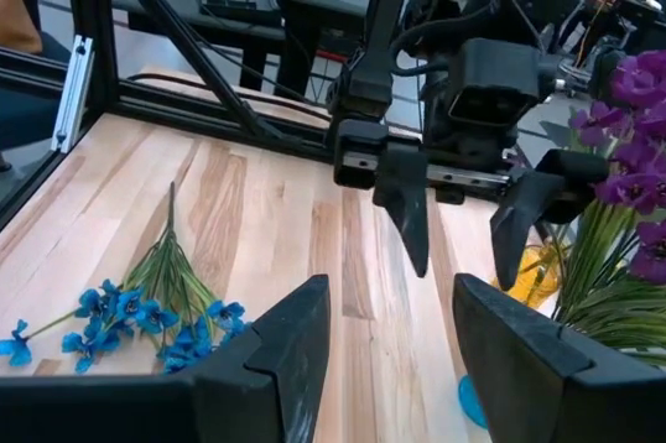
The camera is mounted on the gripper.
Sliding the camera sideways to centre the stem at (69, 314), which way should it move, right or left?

left

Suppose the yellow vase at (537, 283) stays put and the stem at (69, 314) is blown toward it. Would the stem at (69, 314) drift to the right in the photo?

yes

